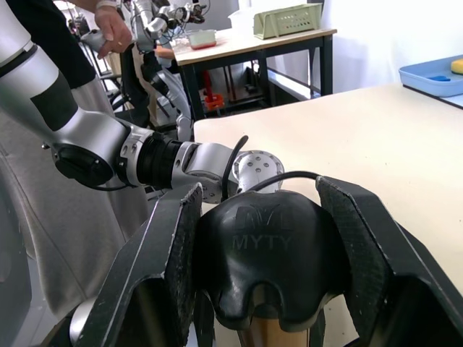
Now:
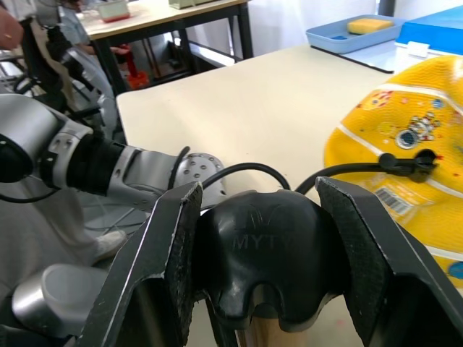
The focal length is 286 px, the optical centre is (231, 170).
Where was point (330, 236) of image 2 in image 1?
on the gripper
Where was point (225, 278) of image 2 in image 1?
on the gripper
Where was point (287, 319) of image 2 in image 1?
on the gripper
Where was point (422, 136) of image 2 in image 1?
out of view
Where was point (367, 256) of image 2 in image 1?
on the gripper
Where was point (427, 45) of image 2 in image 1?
out of view
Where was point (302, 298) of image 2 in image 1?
on the gripper
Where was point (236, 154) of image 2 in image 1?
hidden
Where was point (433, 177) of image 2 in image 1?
out of view
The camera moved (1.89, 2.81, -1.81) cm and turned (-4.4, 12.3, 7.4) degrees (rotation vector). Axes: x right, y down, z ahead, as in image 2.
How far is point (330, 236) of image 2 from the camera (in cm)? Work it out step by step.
Same point in image 1: it moves with the camera, so can't triangulate
Estimated depth ≈ 7.7 cm
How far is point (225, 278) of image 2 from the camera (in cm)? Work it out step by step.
Same point in image 1: it moves with the camera, so can't triangulate
Estimated depth ≈ 7.0 cm
